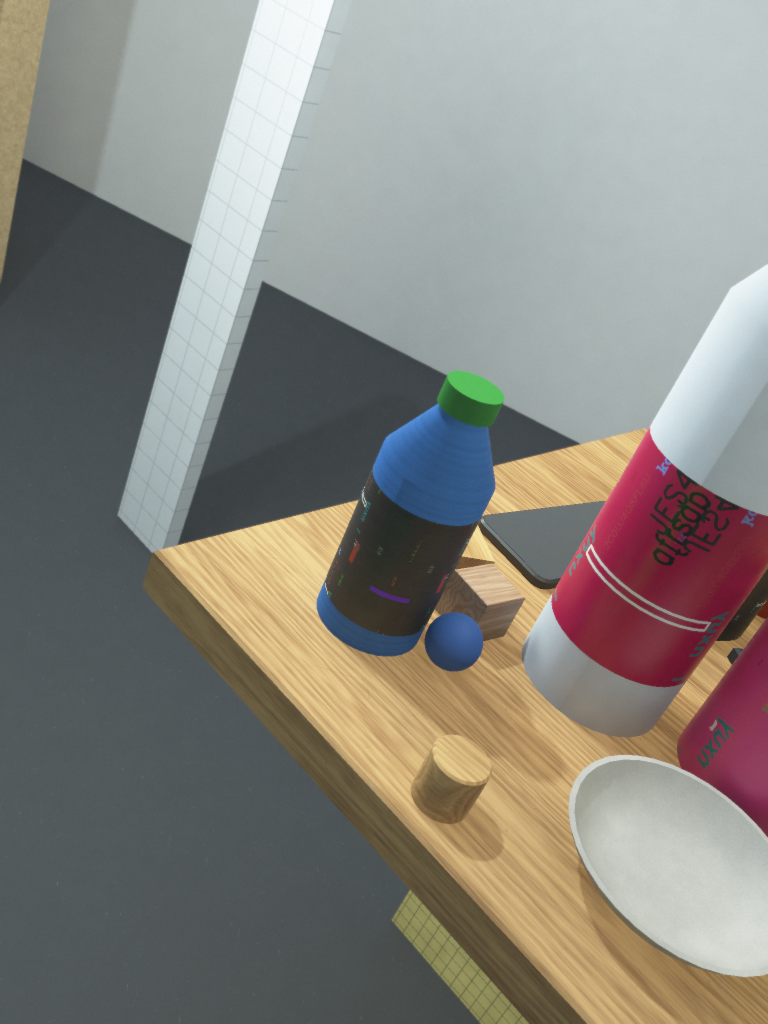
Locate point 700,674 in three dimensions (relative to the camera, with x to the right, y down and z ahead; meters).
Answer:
(0.200, 0.103, 0.640)

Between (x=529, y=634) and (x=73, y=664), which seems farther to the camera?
(x=73, y=664)

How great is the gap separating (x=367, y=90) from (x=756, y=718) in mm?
2928

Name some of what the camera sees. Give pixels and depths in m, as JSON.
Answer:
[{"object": "block", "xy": [482, 599], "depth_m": 0.562}, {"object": "ball", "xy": [453, 642], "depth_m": 0.531}]

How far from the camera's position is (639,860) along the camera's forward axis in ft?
1.575

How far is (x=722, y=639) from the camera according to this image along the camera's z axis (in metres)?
0.671

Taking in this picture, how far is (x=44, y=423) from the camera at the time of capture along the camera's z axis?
229.3cm

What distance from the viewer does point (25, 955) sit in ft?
4.290

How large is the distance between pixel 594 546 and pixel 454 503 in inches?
3.66

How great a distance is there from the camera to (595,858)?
1.537ft

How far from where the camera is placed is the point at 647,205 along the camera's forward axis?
2.938 meters

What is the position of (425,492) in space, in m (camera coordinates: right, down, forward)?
(0.020, -0.009, 0.484)

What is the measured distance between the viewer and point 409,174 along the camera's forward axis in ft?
10.277

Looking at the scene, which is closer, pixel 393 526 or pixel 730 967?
pixel 730 967

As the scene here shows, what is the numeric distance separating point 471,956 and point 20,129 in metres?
2.372

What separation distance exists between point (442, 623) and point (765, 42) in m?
2.690

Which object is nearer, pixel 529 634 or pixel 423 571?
pixel 423 571

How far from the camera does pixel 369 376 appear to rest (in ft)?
10.278
